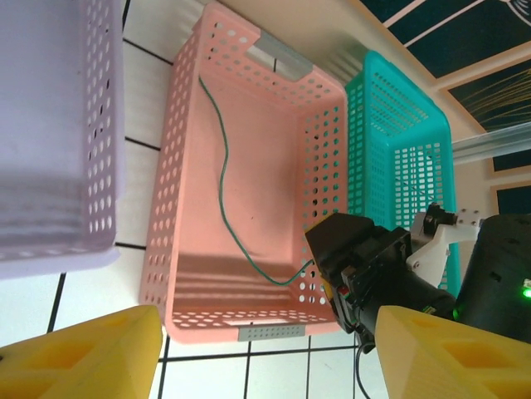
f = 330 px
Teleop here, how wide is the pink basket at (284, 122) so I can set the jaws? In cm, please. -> Approximately 21.4 cm.
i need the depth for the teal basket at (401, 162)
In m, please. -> About 0.610 m from the camera.
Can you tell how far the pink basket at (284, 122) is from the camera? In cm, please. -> 45.3 cm, roughly.
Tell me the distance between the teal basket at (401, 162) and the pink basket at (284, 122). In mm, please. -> About 278 mm, straight-line.
